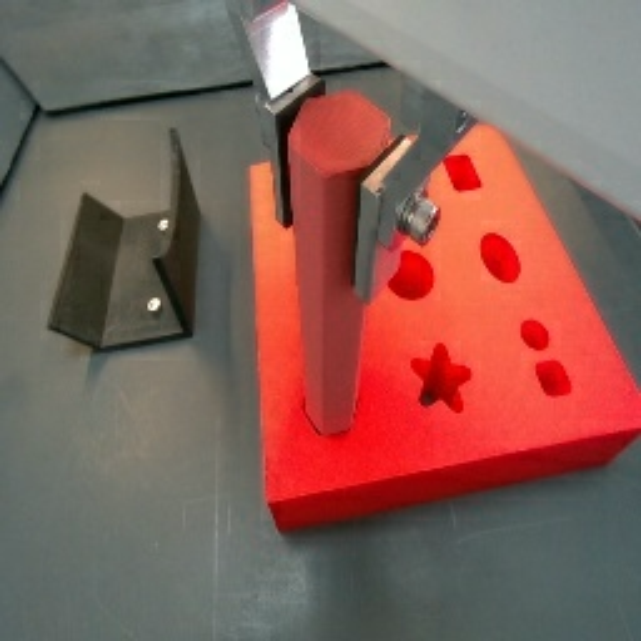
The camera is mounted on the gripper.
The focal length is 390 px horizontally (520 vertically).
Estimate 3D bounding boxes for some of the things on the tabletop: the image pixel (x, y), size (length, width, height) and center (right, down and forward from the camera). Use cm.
black angled bracket: [123, 281]; [11.3, 10.5, 6.7]; [-16.3, -4.7, 32.9] cm

